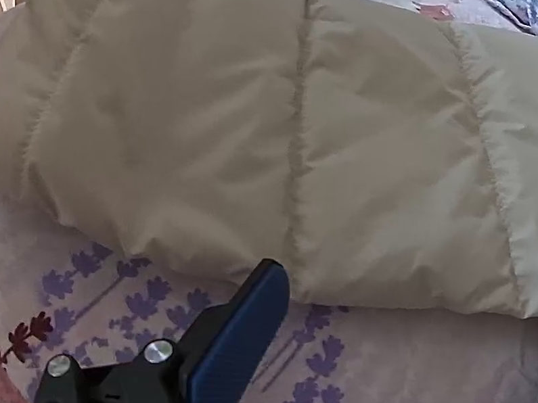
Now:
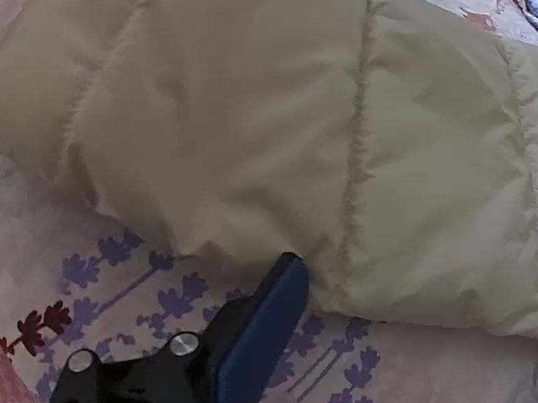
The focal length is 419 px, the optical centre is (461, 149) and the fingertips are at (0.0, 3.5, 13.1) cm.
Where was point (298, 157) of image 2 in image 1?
[233, 157]
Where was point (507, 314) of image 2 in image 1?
[470, 290]
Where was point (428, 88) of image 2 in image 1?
[370, 80]
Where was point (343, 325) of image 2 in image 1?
[302, 316]
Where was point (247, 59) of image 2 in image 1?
[180, 75]
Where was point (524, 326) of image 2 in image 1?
[491, 302]
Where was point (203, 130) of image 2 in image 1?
[143, 141]
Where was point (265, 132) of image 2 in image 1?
[200, 137]
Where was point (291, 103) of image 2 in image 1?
[225, 109]
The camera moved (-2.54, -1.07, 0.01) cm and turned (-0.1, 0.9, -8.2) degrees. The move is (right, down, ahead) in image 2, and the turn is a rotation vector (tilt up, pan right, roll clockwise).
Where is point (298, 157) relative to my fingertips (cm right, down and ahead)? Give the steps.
Same point in image 1: (233, 157)
Lens distortion: too large to triangulate
Estimated depth ≈ 12.1 cm
Right of the camera ≈ -5.0 cm
Down from the camera ≈ 0.2 cm
From the fingertips = (right, down, depth) - fingertips = (-5.0, 0.2, 12.1) - (0.0, 3.5, 13.1) = (-5.0, -3.3, -1.0) cm
Is that point where the fingertips would close? no
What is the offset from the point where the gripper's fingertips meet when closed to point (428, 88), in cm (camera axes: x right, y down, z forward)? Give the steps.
Same point in image 1: (370, 80)
Lens distortion: small
Corrected for the turn = (370, 80) rotated by (0.1, -0.9, 8.2) degrees = (374, 66)
Disparity in x = 374 - 428 = -54 px
Pixels from centre = 374 - 461 = -87 px
Depth = (focal length × move right - pixels from centre × move ahead) / disparity = (419 × (-2.54) - (-87) × 0.01) / (-54) = (-1064.26 - (-0.87)) / (-54) = -1063.39 / (-54) = 19.7 cm
Right of the camera = (x - centre x) × depth / focal length = (428 - 461) × 19.7 / 419 = -1.6 cm
Down from the camera = (y - centre y) × depth / focal length = (88 - 149) × 19.7 / 419 = -2.9 cm
From the fingertips = (right, down, depth) - fingertips = (-1.6, -2.9, 19.7) - (0.0, 3.5, 13.1) = (-1.6, -6.4, 6.6) cm
Is that point where the fingertips would close? no
